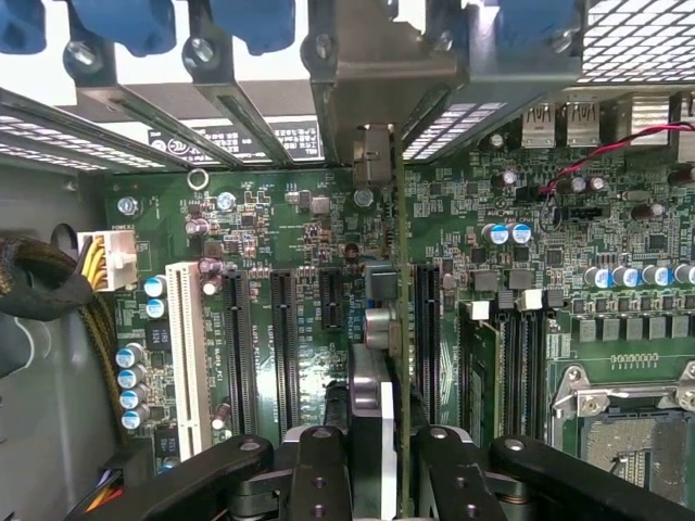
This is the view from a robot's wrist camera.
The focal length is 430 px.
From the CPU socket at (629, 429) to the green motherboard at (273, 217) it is 7.3 inches.
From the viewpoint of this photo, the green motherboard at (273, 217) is 7.2 inches away.
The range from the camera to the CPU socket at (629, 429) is 7.6 inches.
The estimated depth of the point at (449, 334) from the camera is 7.4 inches.
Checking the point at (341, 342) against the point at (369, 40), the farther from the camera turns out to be the point at (341, 342).
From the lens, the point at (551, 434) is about 7.6 inches away.
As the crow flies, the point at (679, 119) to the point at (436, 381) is 5.3 inches.
